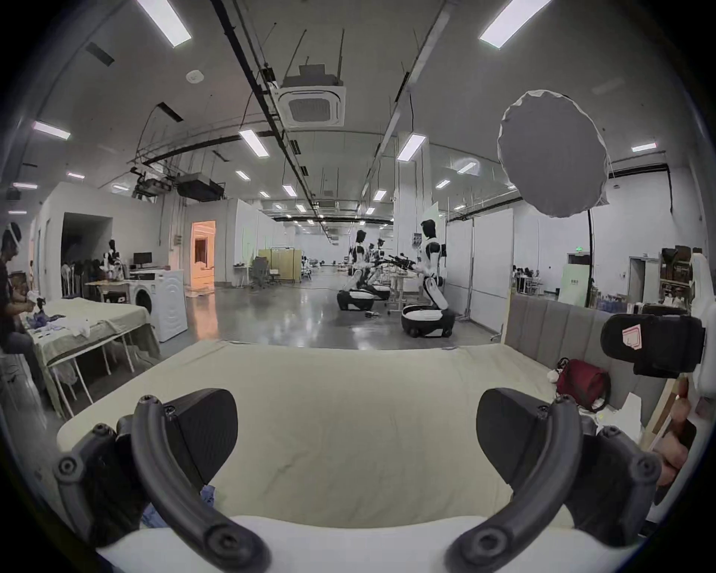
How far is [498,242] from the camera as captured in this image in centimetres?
259.9

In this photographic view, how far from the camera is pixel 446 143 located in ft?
18.20

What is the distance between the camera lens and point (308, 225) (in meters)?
7.89

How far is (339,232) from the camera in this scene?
8.00 metres

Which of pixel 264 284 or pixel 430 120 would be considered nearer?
pixel 430 120

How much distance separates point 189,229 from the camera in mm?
5862

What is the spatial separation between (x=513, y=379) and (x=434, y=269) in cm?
192.1

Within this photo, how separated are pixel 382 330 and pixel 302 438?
2.57 metres

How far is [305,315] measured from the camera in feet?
12.12

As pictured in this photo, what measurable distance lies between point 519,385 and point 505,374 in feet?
0.39

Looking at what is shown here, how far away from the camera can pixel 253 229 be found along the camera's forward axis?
712.7 cm

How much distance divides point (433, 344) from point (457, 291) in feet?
5.91

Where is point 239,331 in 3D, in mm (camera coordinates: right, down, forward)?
(-1683, 620, 2663)

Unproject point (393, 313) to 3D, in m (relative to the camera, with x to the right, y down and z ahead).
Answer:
(0.665, 0.489, 3.953)

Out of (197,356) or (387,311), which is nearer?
(197,356)

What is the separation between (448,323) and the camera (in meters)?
2.58

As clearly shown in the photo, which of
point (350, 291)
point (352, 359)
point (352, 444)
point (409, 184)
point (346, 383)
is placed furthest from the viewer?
point (409, 184)

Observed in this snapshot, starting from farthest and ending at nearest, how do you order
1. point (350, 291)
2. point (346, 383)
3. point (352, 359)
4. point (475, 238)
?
point (350, 291)
point (475, 238)
point (352, 359)
point (346, 383)

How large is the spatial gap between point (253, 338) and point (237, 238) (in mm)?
5234

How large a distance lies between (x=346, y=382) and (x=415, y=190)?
6.30 m

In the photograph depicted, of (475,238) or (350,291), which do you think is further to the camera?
(350,291)

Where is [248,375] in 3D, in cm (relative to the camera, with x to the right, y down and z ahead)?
(-47.9, 38.5, 79.1)

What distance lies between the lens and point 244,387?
2.291 ft
